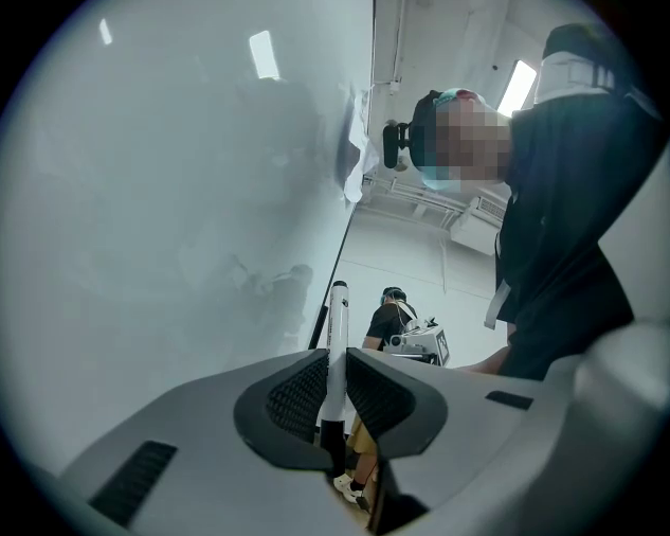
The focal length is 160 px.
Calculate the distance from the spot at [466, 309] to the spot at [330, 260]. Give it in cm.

236.3 centimetres

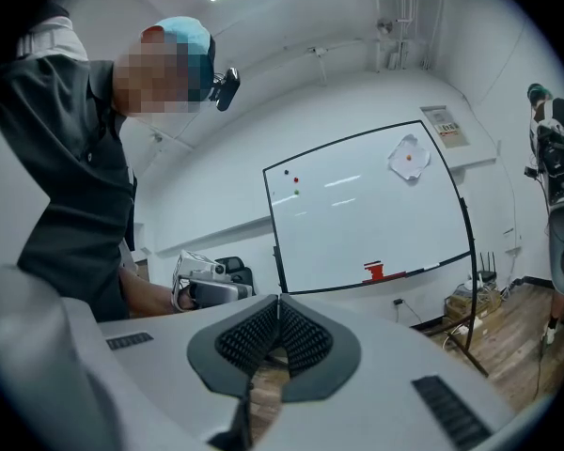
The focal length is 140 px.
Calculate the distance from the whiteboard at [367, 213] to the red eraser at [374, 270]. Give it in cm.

31.6 centimetres

